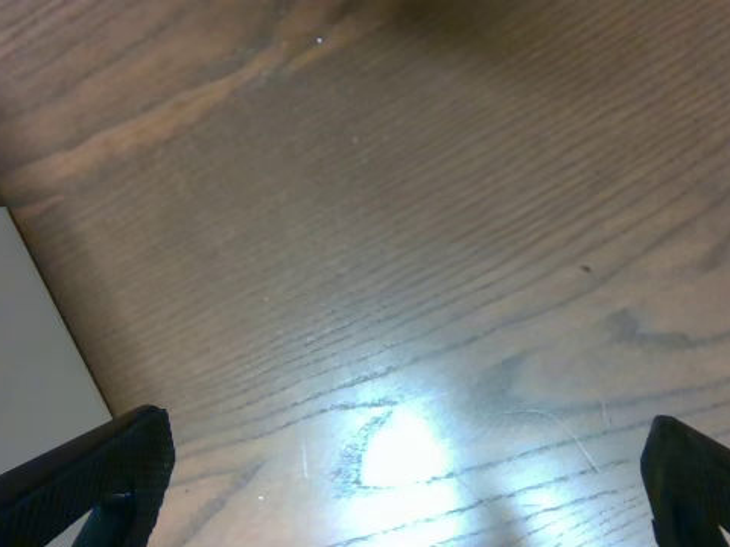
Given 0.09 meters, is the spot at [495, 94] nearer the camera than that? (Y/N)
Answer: N.
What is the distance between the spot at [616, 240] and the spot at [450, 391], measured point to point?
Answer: 0.116 meters.
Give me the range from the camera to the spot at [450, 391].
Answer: 0.264 meters.
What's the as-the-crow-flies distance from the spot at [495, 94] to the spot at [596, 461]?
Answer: 0.200 meters.
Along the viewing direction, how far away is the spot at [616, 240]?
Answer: 0.238 meters.
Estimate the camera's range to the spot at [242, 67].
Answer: 0.252 meters.
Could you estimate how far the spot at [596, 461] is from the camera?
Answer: 0.258 meters.
